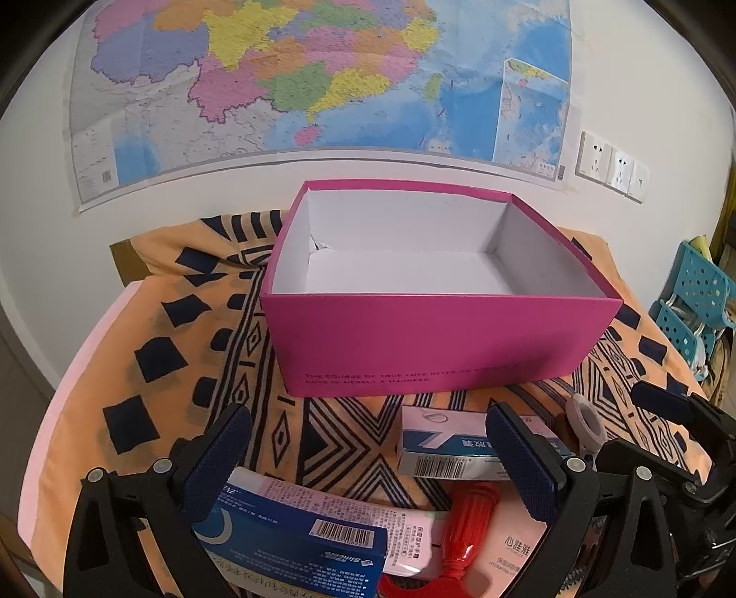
(1) Of the blue carton at (294, 547) and the screwdriver at (464, 529), which sits deeper in the scene? Tell me briefly.
Solution: The screwdriver, by depth.
(2) In this image, is the surface at (196, 192) over 200 mm away from the camera?
Solution: Yes
(3) Report the point-to-point distance between the screwdriver at (464, 529) and the blue carton at (294, 547). Answer in a sentence.
Solution: That's roughly 94 mm.
(4) Range to the surface at (537, 119)? Tell me briefly.
Solution: Looks like 296 mm.
(5) Need depth of the surface at (264, 237) from the camera. Tell me briefly.
Solution: Looks like 376 mm.
(6) How far is the surface at (606, 301) from me, looking through this camera? Answer in a sentence.
Solution: It's about 171 mm away.
